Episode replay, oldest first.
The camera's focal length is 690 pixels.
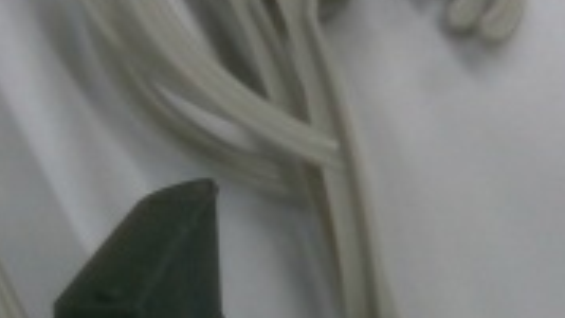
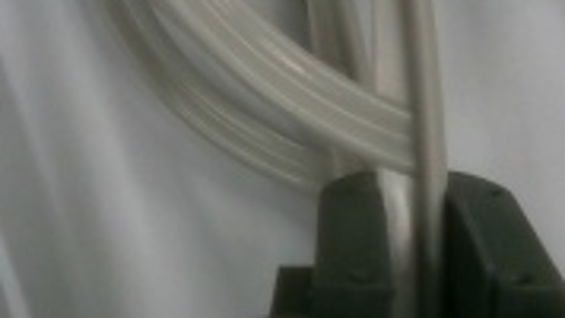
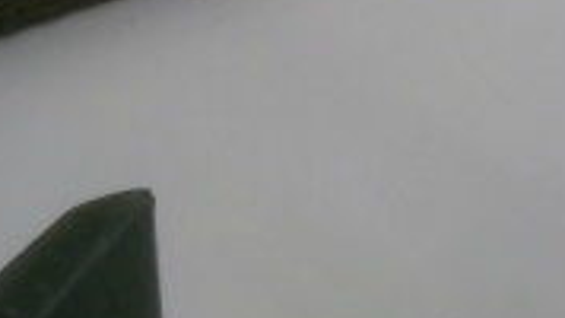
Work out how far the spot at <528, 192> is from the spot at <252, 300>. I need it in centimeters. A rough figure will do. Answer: ~12 cm
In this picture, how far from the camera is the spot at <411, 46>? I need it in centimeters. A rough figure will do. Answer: Maybe 36 cm.
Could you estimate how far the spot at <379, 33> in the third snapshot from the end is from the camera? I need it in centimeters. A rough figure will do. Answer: I'd say 23 cm.
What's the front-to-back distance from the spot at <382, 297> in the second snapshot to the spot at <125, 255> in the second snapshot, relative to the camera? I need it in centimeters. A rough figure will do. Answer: Around 7 cm deeper.
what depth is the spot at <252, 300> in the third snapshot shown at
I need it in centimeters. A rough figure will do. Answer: Looks like 24 cm.
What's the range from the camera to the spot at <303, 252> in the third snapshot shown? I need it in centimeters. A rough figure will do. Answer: Around 25 cm.
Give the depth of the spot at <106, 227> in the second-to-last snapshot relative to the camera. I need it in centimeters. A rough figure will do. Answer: It's about 15 cm away.
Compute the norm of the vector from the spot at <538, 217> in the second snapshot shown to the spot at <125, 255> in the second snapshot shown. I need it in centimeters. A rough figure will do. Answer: Straight line: 9 cm.
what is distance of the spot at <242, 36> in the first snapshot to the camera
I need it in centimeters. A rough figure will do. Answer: Close to 21 cm.
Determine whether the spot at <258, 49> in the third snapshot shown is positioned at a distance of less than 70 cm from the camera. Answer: Yes
